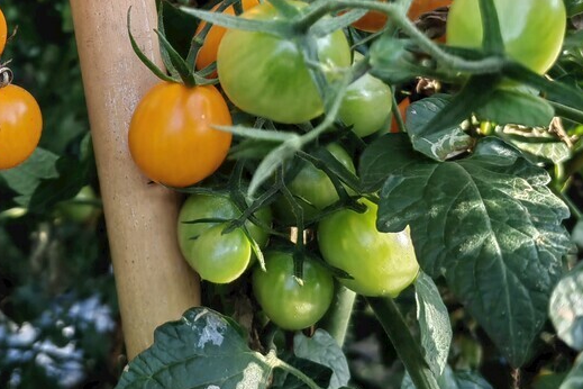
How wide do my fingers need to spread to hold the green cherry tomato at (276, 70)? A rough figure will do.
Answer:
approx. 0.03 m
